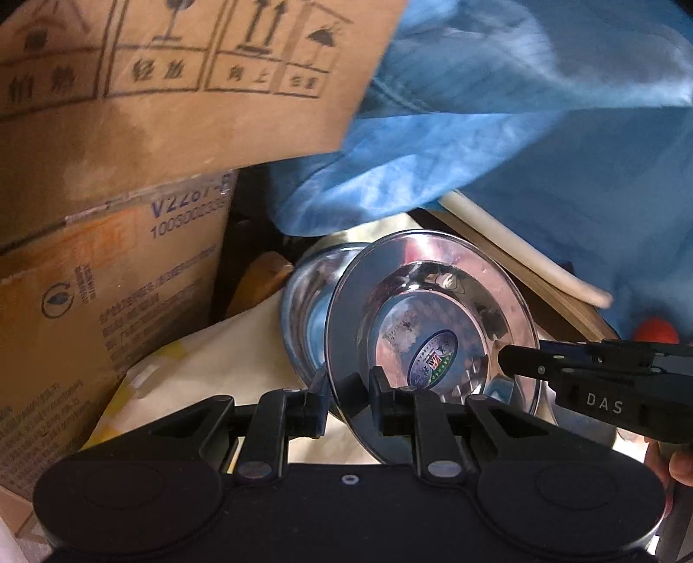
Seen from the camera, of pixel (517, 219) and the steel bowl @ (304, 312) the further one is pixel (517, 219).
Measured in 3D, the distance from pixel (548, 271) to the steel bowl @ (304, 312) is 9 in.
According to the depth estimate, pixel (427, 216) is 13 in from the camera.
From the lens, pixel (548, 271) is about 11 in away.
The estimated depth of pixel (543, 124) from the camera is 8 in.
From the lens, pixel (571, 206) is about 11 in away.
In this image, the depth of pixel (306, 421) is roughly 4 in.
